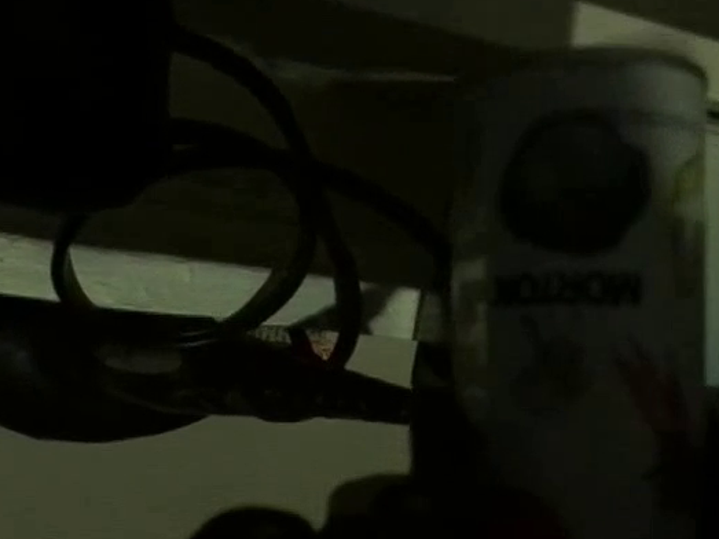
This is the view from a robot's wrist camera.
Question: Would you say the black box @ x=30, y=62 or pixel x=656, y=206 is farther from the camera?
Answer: The black box @ x=30, y=62

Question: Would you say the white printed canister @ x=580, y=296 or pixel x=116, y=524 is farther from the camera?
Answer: Pixel x=116, y=524

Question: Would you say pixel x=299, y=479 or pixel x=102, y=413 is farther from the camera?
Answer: Pixel x=299, y=479

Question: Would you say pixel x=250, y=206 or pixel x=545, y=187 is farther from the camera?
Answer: Pixel x=250, y=206

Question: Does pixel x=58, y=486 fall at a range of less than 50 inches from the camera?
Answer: Yes

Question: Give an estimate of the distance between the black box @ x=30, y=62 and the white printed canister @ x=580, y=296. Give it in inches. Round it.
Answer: 4 inches

